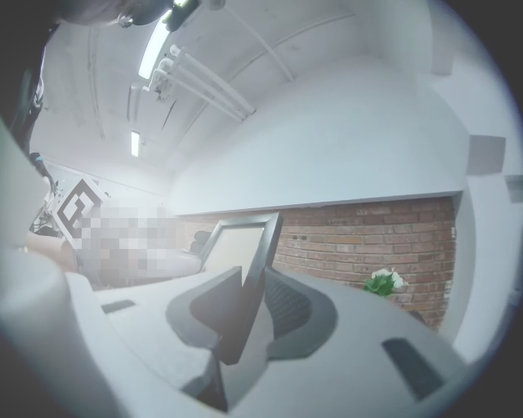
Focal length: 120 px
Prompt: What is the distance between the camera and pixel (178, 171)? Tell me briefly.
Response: Depth: 3.65 m.

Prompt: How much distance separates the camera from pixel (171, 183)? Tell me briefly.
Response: Maybe 3.95 m.

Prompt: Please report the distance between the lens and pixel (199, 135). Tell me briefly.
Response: Estimated at 2.32 m.

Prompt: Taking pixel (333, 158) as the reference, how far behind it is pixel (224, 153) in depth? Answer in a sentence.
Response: It's 0.98 m farther away.

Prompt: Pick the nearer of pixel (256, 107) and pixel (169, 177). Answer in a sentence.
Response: The closer one is pixel (256, 107).

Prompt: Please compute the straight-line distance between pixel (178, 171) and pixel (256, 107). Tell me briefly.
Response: Just about 3.39 m.

